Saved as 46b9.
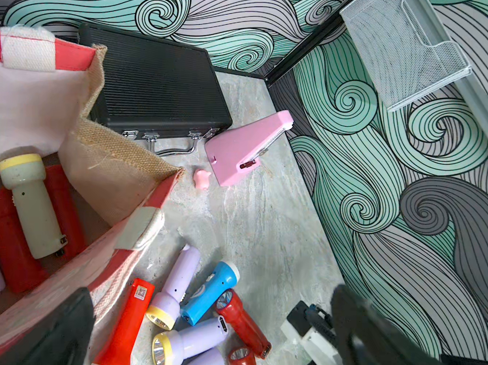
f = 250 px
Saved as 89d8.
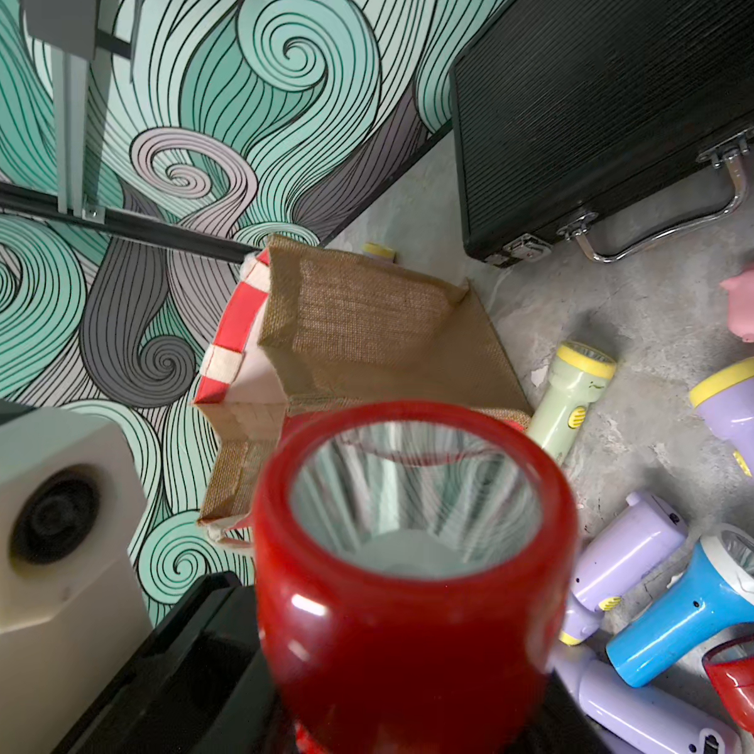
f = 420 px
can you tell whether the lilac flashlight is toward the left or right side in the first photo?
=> left
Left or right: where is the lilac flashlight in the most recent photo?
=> right
